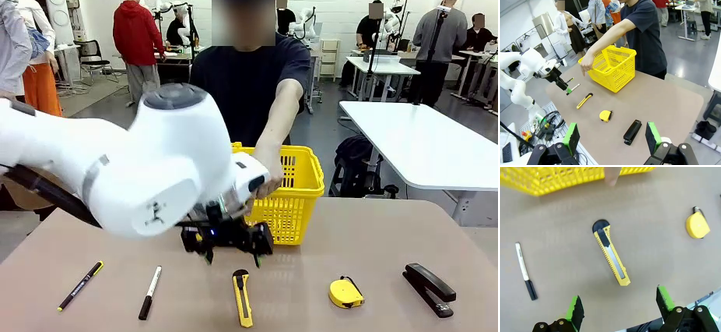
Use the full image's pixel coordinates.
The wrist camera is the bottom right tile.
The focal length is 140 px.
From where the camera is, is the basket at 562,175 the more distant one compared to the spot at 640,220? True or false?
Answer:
false
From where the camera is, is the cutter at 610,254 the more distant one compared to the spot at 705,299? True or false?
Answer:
false
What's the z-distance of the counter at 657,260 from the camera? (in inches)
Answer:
11.4 in
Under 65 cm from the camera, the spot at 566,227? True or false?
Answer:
true
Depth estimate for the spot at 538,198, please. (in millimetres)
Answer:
265 mm
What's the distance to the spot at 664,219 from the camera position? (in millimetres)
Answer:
289 mm
